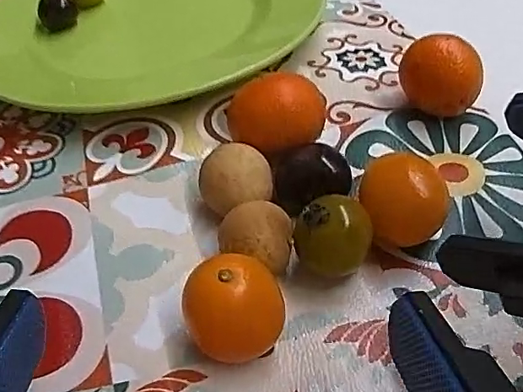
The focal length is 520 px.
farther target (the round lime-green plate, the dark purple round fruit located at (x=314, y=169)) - The round lime-green plate.
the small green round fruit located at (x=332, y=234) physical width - 2.7 cm.
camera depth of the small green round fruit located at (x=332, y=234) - 16.4 cm.
